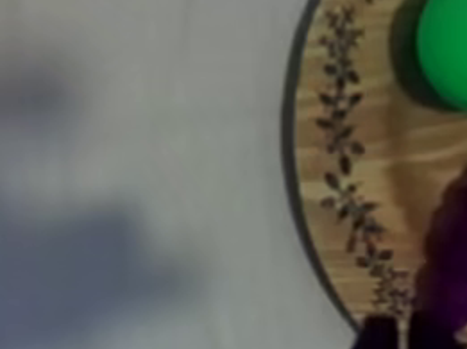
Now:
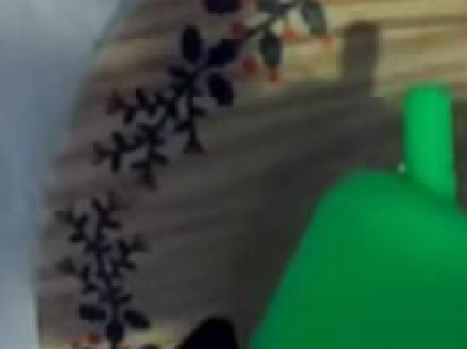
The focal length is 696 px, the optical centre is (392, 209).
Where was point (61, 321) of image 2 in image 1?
[314, 72]
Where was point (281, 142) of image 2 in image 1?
out of view
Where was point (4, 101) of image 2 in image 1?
out of view
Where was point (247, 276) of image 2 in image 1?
[409, 56]
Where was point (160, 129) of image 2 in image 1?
out of view
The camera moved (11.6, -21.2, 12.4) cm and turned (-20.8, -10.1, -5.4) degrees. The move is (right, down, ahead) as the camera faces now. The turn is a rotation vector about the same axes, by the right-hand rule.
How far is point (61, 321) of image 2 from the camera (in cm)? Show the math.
Same point in image 1: (314, 72)
Lens distortion: too large to triangulate
Depth ≈ 16.6 cm
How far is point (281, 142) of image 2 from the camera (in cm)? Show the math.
Same point in image 1: out of view, so can't triangulate
Depth ≈ 15.8 cm
